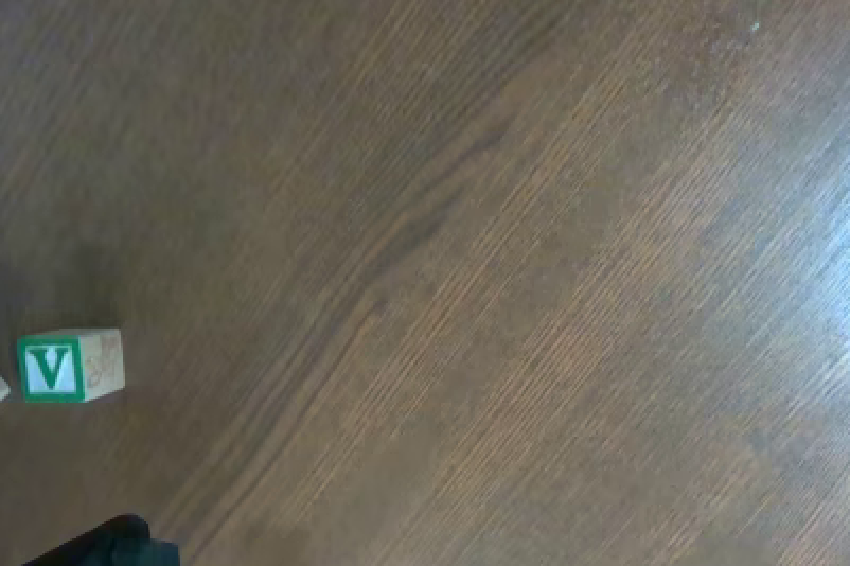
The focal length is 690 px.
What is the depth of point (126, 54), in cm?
31.7
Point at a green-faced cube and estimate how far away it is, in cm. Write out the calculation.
Pixel: (68, 359)
Opposite edges: (71, 329), (71, 401)
Span in the image = 401 - 329 = 72 px
True span ≈ 3.2 cm
Depth = focal length · true span / span in the image = 690 · 3.2 / 72 = 30.7 cm
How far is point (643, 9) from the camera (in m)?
0.297
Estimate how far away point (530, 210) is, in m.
0.310
